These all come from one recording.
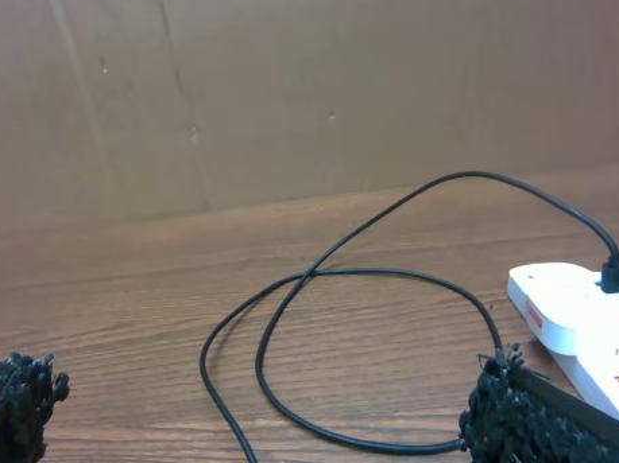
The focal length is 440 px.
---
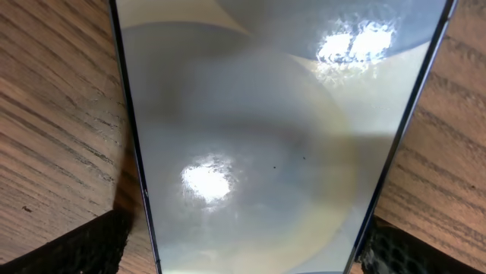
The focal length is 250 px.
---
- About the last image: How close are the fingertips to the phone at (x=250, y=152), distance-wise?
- 1.4 inches
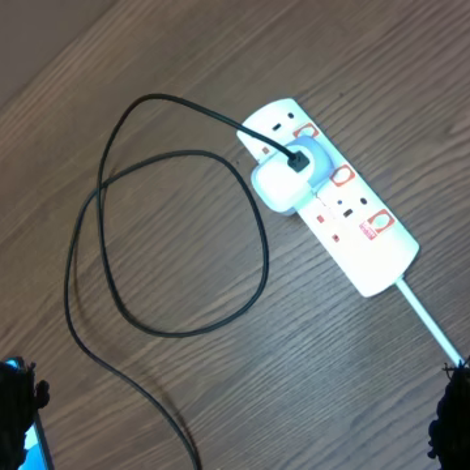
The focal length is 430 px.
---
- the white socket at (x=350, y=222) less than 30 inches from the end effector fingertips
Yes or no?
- yes
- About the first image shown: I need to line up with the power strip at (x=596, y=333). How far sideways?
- 8.0 inches to the right
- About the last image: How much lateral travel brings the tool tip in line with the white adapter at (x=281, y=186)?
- 1.3 inches to the right
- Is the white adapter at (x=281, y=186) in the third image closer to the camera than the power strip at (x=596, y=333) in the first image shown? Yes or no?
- no
